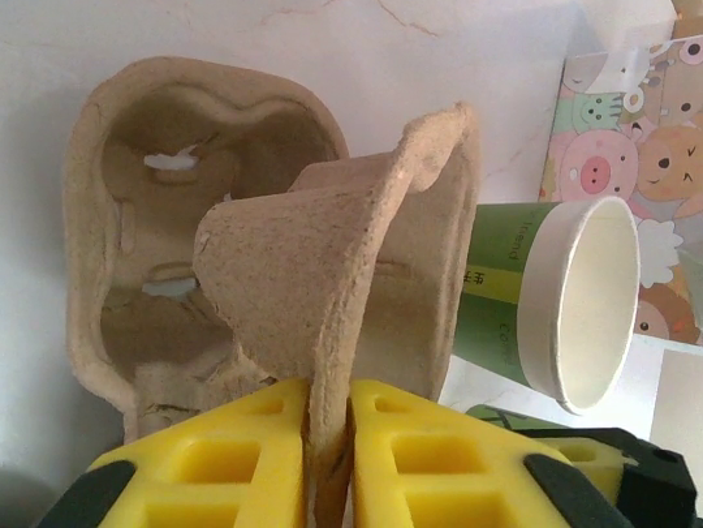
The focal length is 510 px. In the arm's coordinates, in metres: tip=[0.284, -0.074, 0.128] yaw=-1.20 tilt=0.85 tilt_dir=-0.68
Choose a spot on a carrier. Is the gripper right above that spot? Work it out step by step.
Carrier: pixel (294, 280)
Spot straight below the gripper: (105, 306)
Offset right in the picture ≈ -0.001 m
Offset up in the picture ≈ 0.022 m
Picture right, in the arm's axes = (cos(yaw), sin(yaw)) = (cos(-1.20), sin(-1.20)) = (0.362, -0.932)
Picture up, in the arm's axes = (-sin(yaw), cos(yaw)) = (0.932, 0.362)
Move = offset right · picture right + offset up · picture up = -0.001 · (0.362, -0.932) + 0.022 · (0.932, 0.362) = (0.020, 0.009) m
Goal = tip + move = (0.284, -0.074) + (0.020, 0.009) = (0.304, -0.065) m
Length of the move = √(0.020² + 0.009²) = 0.022 m
Lined up (within 0.02 m)? 0.022 ≥ 0.02, so no
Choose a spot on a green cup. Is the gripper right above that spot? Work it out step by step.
Green cup: pixel (561, 293)
Spot straight below the gripper: (105, 306)
Offset right in the picture ≈ 0.114 m
Offset up in the picture ≈ 0.001 m
Picture right, in the arm's axes = (cos(yaw), sin(yaw)) = (cos(-1.20), sin(-1.20)) = (0.362, -0.932)
Picture up, in the arm's axes = (-sin(yaw), cos(yaw)) = (0.932, 0.362)
Move = offset right · picture right + offset up · picture up = 0.114 · (0.362, -0.932) + 0.001 · (0.932, 0.362) = (0.042, -0.106) m
Goal = tip + move = (0.284, -0.074) + (0.042, -0.106) = (0.326, -0.180) m
Length of the move = √(0.042² + (-0.106)²) = 0.114 m
Lined up (within 0.02 m)? 0.114 ≥ 0.02, so no
